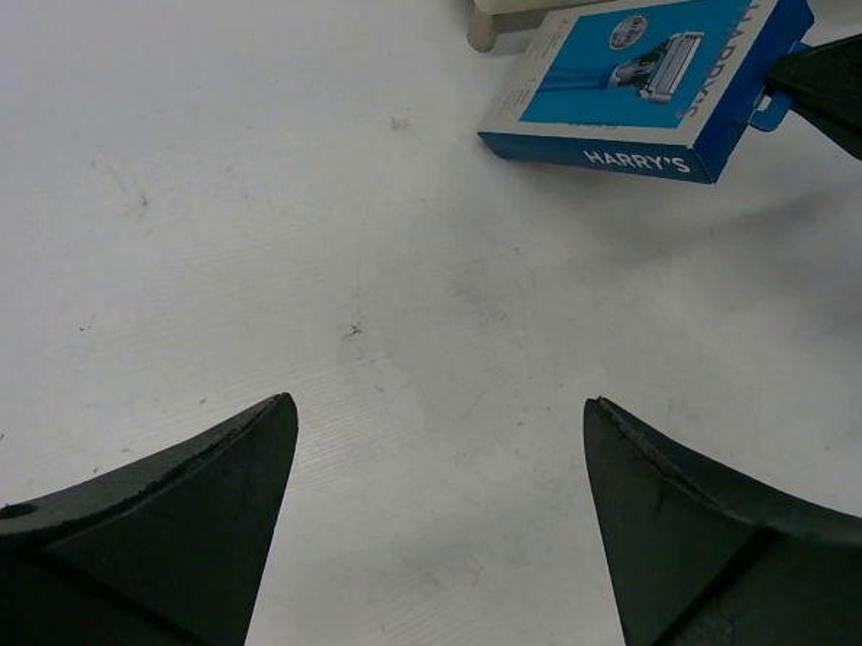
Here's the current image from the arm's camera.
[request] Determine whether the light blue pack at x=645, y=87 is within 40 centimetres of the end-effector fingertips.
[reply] Yes
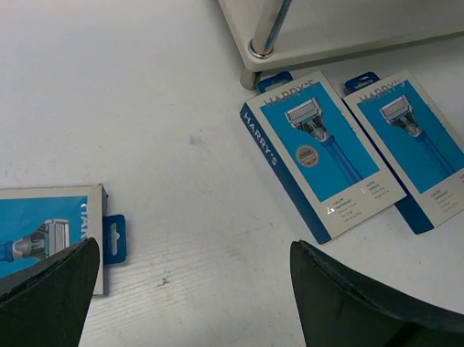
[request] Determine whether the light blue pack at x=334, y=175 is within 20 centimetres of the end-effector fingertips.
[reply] No
